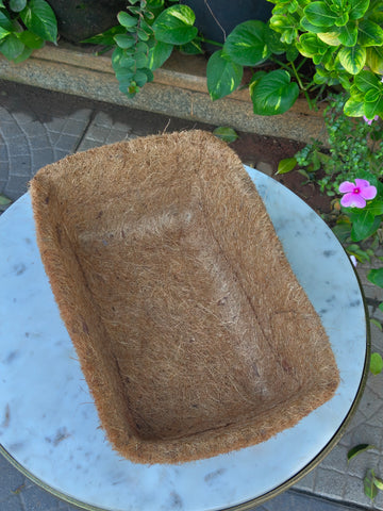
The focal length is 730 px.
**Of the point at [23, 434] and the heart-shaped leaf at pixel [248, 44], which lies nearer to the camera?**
The point at [23, 434].

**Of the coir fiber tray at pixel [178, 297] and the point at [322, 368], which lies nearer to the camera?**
The point at [322, 368].

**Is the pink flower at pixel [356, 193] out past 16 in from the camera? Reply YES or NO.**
YES.

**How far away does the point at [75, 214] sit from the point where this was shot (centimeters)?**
84.6 cm.

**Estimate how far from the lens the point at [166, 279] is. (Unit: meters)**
0.880 m.

